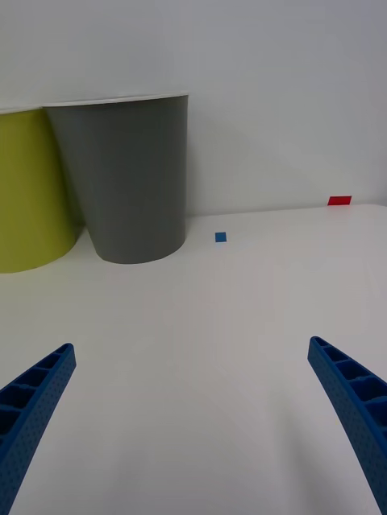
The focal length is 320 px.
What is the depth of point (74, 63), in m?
0.505
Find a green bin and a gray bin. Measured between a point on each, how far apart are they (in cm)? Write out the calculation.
Green bin: pixel (28, 193), depth ~ 45.1 cm
Gray bin: pixel (134, 185), depth ~ 42.3 cm
Difference across the image ~ 15.7 cm
Depth difference = 45.1 - 42.3 = 2.8 cm
Distance = sqrt(difference across the image**2 + depth difference**2) = sqrt(15.7**2 + 2.8**2) = 15.9 cm
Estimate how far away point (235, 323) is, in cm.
35.5
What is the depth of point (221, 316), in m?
0.367
